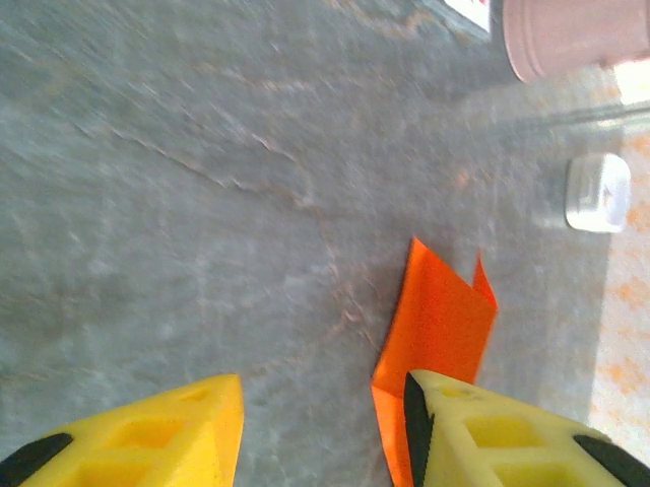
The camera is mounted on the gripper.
In order to align with the orange paper at x=445, y=317, should the arm translate left or right?
A) right
B) left
A
From the camera, how far is the orange paper at x=445, y=317?
A) 10 inches
B) 14 inches
A
